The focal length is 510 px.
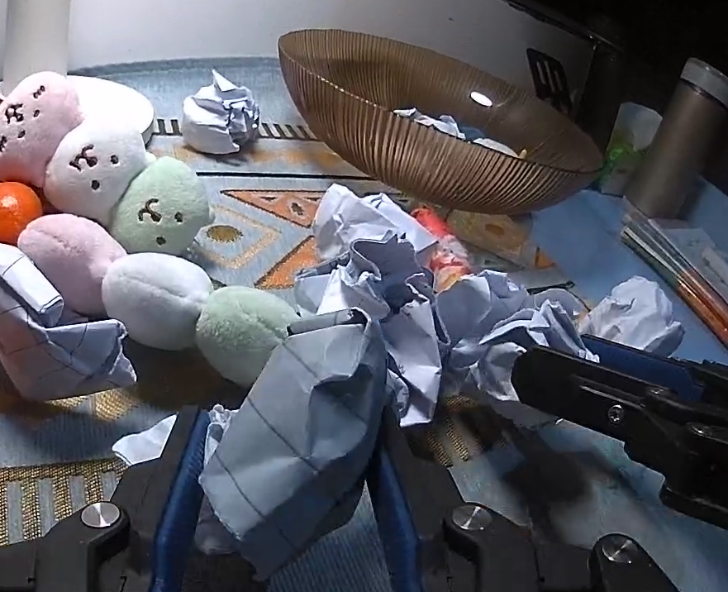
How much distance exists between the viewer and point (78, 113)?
187 millimetres

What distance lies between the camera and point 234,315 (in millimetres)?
147

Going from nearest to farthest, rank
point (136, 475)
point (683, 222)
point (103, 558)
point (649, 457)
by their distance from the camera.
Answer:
point (103, 558), point (136, 475), point (649, 457), point (683, 222)

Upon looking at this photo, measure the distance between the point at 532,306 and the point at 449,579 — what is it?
0.124m

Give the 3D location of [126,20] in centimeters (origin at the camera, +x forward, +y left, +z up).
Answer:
(34.3, 18.9, 23.1)

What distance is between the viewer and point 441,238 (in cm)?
24.7

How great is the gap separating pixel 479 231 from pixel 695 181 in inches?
14.32

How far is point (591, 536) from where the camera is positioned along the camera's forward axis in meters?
0.180

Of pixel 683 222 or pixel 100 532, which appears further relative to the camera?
pixel 683 222

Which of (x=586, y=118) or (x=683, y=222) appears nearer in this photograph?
(x=586, y=118)

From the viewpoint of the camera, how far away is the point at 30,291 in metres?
0.118

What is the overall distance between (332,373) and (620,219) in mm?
510

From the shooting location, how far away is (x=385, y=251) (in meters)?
0.169

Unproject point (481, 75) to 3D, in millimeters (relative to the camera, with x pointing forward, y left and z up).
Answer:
(471, -125, 219)

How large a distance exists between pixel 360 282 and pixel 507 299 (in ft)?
0.175

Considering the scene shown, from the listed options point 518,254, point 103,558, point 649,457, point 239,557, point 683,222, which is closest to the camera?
point 103,558

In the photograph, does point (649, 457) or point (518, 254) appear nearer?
point (649, 457)

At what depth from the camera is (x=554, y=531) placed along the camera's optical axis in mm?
177

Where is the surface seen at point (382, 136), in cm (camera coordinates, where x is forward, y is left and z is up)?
(28.0, -1.2, 9.0)

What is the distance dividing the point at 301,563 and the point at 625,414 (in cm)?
10.4

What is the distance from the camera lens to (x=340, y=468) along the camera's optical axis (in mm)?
94

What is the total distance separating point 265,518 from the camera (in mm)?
87

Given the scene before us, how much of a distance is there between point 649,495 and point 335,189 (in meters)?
0.212
